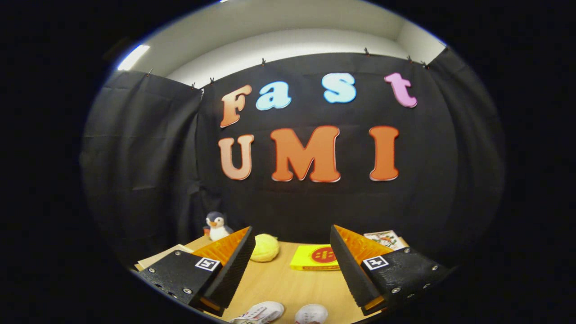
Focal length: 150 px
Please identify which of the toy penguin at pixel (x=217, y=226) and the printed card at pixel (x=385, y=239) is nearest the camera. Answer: From the camera's viewpoint, the closer of the toy penguin at pixel (x=217, y=226) and the printed card at pixel (x=385, y=239) is the printed card.
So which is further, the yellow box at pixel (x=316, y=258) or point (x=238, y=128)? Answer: Of the yellow box at pixel (x=316, y=258) and point (x=238, y=128), the one with the larger depth is point (x=238, y=128).
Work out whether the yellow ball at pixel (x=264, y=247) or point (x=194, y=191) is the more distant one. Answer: Checking the yellow ball at pixel (x=264, y=247) against point (x=194, y=191), the farther from the camera turns out to be point (x=194, y=191).
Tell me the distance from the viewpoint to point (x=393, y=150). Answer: Seen from the camera, point (x=393, y=150) lies at a depth of 613 millimetres.
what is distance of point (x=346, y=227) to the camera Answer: Seen from the camera, point (x=346, y=227) lies at a depth of 685 millimetres.
